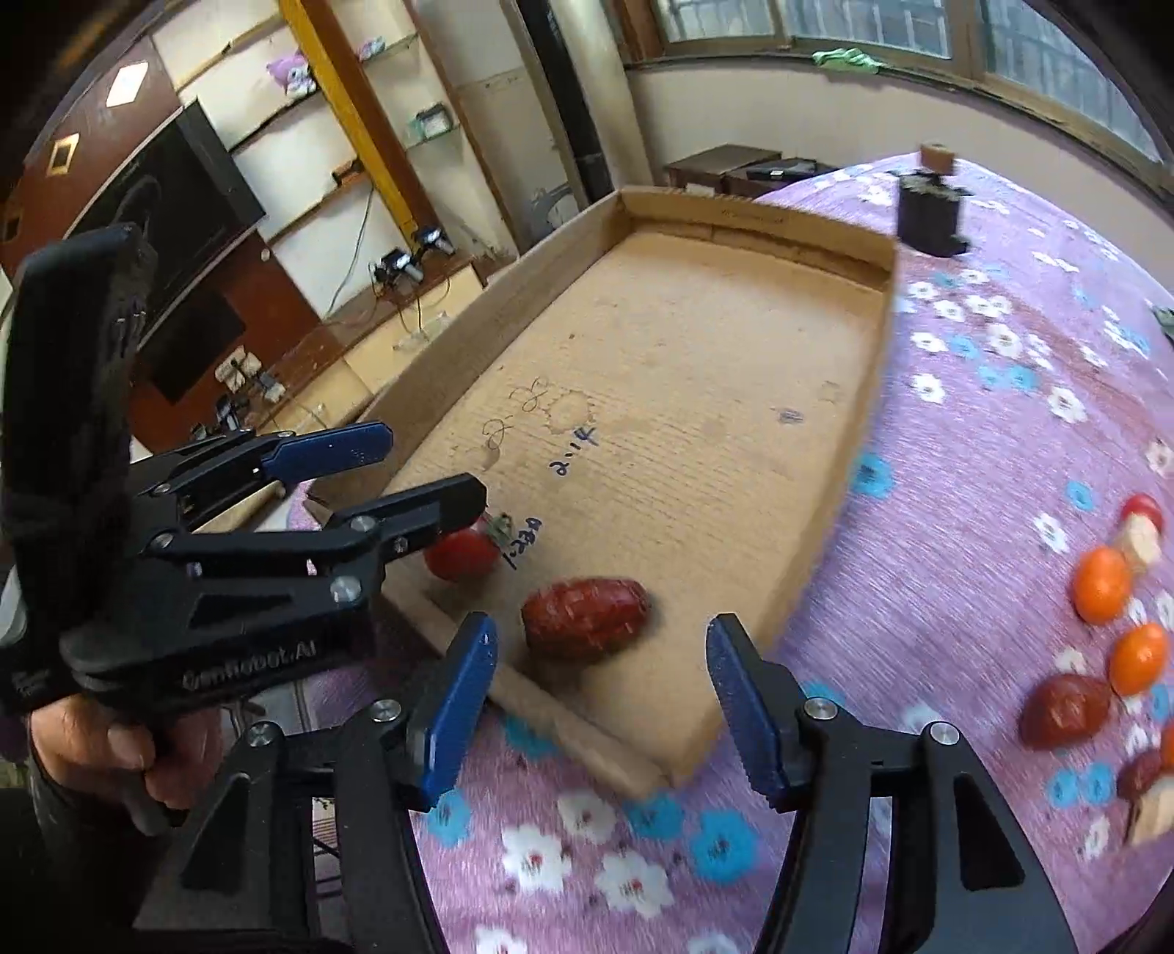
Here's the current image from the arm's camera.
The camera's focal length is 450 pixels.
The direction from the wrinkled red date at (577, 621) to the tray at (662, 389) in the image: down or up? up
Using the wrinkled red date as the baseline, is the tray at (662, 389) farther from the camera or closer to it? farther
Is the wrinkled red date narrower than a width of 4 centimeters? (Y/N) Y
